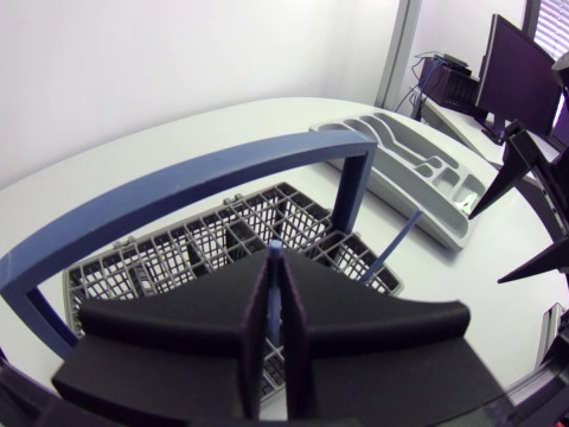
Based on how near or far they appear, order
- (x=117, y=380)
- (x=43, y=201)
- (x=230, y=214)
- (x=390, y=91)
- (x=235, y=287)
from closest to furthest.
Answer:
(x=117, y=380) → (x=235, y=287) → (x=230, y=214) → (x=43, y=201) → (x=390, y=91)

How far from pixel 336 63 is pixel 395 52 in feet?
0.80

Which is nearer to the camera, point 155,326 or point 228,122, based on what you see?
point 155,326

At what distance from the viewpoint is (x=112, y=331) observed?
3.8cm

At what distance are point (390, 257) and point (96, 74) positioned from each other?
62.8cm

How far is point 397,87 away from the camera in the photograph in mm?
798

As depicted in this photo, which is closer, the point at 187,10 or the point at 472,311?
the point at 472,311

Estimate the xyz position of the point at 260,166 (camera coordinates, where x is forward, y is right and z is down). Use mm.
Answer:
(103, -9, -18)

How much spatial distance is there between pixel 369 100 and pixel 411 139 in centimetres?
72.8

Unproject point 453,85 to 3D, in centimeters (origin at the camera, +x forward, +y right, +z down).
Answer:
(98.4, 80.9, -58.2)

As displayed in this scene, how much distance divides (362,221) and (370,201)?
0.196 feet

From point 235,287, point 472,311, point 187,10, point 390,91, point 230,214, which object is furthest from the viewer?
point 390,91

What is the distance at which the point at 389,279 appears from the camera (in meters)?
0.19

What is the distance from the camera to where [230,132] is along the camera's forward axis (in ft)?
1.85

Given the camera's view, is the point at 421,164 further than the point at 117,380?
Yes

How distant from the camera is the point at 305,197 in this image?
24.2cm

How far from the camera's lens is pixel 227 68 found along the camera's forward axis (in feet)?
2.00

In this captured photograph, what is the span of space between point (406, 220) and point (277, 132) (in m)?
0.34

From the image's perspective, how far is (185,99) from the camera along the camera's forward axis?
58.5 cm

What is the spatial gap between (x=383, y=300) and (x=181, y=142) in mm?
533

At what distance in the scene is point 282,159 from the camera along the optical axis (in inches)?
4.27

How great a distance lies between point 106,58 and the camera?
1.255ft

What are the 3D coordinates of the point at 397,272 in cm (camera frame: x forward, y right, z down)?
(34.3, 15.6, 8.3)
